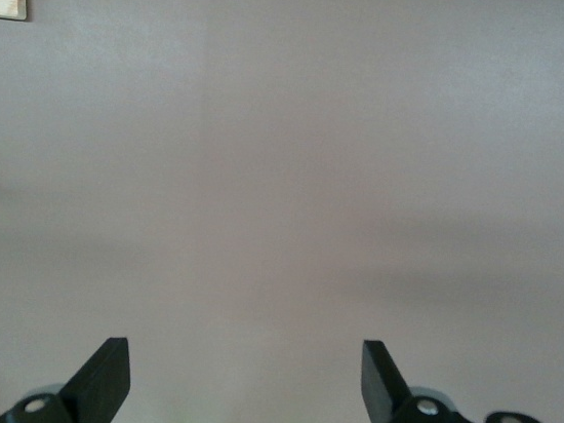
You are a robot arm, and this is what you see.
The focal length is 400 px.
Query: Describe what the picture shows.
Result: A plain, slightly shiny grey surface fills the view, with two black gripper fingers reaching in from the bottom and a bit of a cream-coloured object at the top left.
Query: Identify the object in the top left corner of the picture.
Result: It is the corner of a pale, cream-coloured object with a rounded edge, mostly cut off by the frame.
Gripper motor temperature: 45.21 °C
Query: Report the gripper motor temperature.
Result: 45.21 °C
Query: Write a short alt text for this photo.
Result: Two dark gripper fingers in front of a mostly bare, pale grey surface.
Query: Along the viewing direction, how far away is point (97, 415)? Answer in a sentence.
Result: The depth is 0.124 m.
